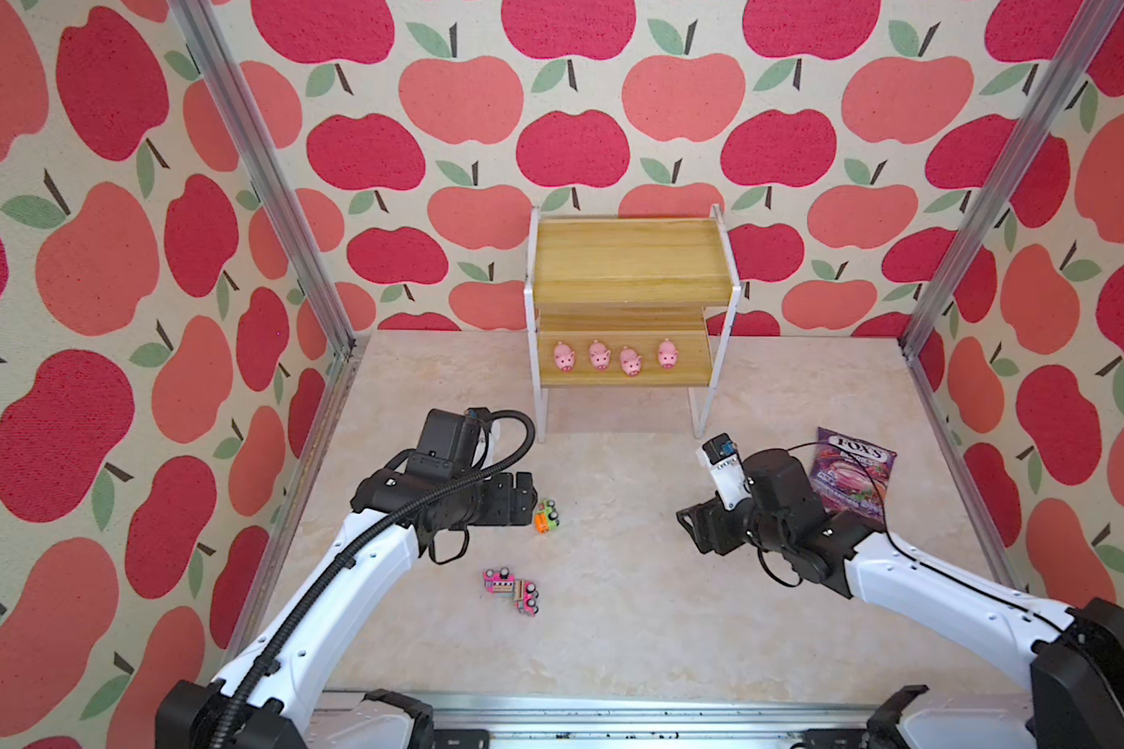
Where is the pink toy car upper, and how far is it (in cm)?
(501, 583), 88.2 cm
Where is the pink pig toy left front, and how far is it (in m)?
(563, 356), 0.958 m
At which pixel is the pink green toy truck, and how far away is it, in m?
(526, 592), 0.874 m
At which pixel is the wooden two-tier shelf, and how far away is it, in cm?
(635, 300), 82.3 cm
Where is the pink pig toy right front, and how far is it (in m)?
(599, 355), 0.959 m
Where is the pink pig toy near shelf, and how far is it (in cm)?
(668, 353), 96.3 cm
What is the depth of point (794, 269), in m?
1.151
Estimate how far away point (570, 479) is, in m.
1.030
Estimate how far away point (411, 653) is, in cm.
84.5
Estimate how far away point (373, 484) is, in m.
0.571
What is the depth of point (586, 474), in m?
1.031
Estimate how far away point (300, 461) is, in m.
1.108
